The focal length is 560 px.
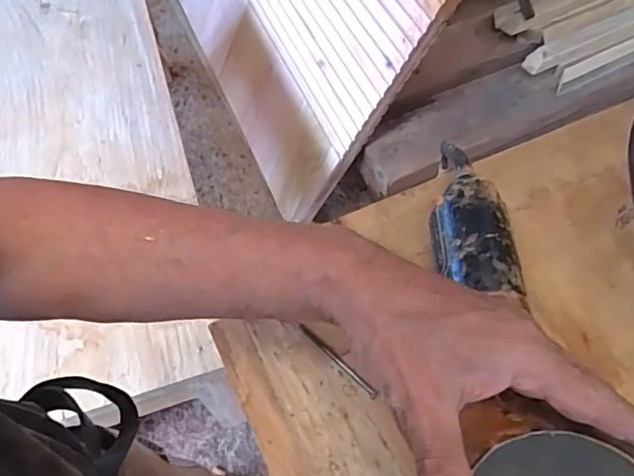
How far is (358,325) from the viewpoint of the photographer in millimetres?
281

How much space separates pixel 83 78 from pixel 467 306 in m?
1.239

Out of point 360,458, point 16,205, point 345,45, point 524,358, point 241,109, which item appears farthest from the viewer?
point 241,109

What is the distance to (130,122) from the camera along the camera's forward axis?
123.1 centimetres

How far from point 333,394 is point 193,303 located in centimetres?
12.5

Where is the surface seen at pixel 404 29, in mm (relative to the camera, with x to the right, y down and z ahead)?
(171, -406, 1094)

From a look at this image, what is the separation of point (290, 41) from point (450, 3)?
1.651 ft

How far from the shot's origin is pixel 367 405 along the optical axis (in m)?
0.377

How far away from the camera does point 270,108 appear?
1549mm

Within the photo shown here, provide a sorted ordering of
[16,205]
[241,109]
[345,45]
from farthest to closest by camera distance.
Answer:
[241,109], [345,45], [16,205]

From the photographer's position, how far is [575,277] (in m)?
0.411

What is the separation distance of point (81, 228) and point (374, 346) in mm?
174

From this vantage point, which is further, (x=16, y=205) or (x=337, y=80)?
(x=337, y=80)

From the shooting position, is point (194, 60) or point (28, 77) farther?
point (194, 60)

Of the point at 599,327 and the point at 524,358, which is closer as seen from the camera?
the point at 524,358

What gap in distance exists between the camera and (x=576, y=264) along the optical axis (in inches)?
16.45

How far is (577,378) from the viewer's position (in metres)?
0.257

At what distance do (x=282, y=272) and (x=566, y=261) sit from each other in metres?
0.241

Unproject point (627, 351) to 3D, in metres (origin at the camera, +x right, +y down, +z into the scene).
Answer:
(0.217, 0.079, 0.392)

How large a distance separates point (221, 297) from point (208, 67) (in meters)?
1.598

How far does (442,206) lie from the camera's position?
1.286 feet

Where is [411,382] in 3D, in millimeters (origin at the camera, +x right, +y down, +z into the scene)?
(44, 67, 262)

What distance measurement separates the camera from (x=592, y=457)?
0.260 metres
